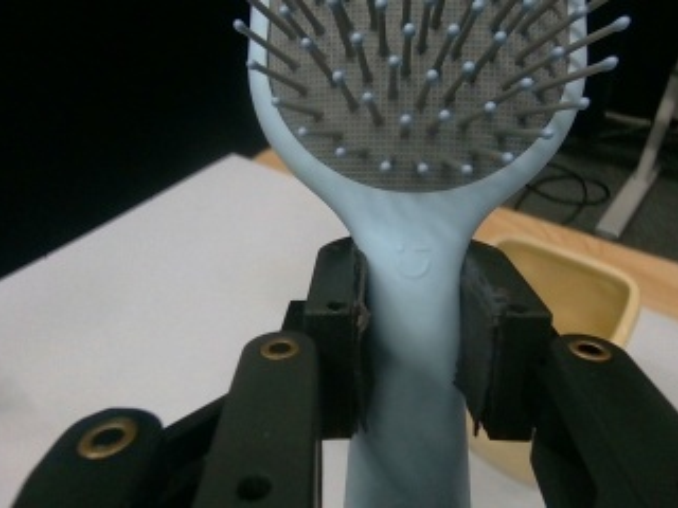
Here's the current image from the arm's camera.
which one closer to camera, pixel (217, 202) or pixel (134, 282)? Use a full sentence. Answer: Of the two, pixel (217, 202) and pixel (134, 282), the one nearest the camera is pixel (134, 282).
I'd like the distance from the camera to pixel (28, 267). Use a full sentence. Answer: The range from the camera to pixel (28, 267) is 46.2 centimetres.
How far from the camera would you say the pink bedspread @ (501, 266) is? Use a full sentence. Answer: I don't see any pink bedspread in this image.
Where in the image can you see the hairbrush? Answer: (412, 263)
